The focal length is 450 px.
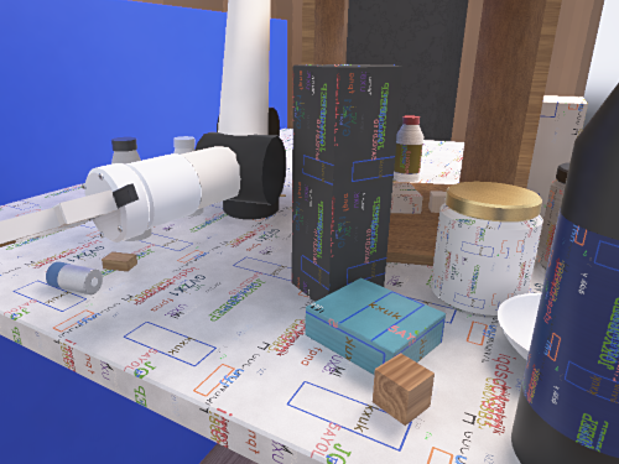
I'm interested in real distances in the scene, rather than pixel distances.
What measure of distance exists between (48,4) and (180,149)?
0.354 meters

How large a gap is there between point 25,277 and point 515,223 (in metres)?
0.491

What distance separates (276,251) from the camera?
0.554 m

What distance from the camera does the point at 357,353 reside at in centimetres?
35.3

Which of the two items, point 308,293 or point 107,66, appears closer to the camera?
point 308,293

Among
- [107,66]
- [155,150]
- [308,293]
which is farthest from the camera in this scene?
[155,150]

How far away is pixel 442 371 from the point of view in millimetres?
354

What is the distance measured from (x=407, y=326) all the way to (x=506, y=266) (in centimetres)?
11.2

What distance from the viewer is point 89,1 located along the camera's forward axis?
2.514 feet

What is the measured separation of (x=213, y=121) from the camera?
3.724 feet

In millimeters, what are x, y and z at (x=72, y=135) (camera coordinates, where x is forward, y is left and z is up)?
(785, 426, 173)

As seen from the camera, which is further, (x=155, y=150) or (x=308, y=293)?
(x=155, y=150)

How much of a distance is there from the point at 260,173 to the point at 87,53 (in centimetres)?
58.5

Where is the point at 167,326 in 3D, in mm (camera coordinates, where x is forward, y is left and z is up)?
(398, 126, -84)

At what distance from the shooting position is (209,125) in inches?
44.28

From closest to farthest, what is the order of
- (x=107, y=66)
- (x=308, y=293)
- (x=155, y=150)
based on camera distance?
(x=308, y=293) → (x=107, y=66) → (x=155, y=150)

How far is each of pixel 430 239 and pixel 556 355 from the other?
0.329 m

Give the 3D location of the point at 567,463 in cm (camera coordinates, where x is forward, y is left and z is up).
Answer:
(25.1, -13.5, -12.1)

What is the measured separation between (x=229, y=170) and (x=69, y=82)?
21.45 inches

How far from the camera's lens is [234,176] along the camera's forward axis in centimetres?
40.2

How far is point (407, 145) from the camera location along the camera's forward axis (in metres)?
0.842

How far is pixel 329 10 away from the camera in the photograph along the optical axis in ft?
1.833
